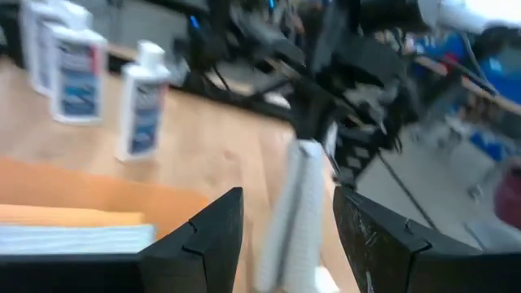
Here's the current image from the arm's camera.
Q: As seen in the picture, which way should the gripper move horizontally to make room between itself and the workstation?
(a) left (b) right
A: (b) right
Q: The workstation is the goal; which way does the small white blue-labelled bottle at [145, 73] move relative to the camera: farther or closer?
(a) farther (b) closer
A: (a) farther
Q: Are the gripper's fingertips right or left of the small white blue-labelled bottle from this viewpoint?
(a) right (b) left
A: (a) right
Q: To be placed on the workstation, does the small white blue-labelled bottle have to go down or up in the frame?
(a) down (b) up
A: (a) down
